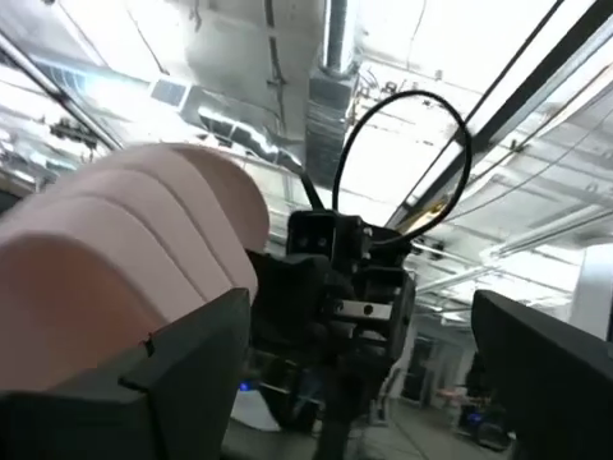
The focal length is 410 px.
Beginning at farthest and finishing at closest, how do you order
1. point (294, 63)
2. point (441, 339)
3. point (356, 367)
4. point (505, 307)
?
point (441, 339), point (294, 63), point (356, 367), point (505, 307)

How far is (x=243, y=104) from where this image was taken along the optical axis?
4.060m

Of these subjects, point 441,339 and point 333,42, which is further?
point 441,339

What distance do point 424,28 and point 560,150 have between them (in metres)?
1.467

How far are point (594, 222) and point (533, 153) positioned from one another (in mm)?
1075

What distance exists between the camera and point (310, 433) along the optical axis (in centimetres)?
116.3

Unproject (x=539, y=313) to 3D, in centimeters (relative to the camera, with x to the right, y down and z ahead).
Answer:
(5.0, 1.8, 8.5)

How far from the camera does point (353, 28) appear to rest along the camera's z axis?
2439 mm

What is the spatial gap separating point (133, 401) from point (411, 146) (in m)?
3.806

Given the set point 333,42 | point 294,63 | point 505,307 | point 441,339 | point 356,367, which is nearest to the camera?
point 505,307

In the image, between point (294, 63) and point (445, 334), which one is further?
point (445, 334)

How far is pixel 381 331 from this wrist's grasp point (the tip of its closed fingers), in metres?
0.150

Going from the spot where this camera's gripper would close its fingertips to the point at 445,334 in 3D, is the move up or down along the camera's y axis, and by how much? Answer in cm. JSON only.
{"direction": "down", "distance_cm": 129.1}

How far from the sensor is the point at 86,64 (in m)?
3.995

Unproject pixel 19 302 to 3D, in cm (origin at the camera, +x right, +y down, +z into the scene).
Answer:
(-9.2, 2.3, 13.6)

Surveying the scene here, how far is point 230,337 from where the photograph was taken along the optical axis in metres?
0.088

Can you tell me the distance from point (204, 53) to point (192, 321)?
389.1cm

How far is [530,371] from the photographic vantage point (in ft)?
0.255

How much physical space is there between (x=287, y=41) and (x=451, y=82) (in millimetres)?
1248

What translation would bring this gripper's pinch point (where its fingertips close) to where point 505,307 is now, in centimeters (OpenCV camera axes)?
(2.9, -0.3, -2.0)

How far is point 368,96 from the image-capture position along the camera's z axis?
3247mm

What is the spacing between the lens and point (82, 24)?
12.227 ft

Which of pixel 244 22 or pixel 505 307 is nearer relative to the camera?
pixel 505 307

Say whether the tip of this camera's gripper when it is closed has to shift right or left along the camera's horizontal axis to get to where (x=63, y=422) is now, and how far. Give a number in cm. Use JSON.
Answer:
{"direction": "left", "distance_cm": 4.0}

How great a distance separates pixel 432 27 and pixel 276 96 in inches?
63.85

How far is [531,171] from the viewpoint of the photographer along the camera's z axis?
345.6cm

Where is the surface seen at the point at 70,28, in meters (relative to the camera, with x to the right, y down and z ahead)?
(-2.050, -1.754, 3.686)
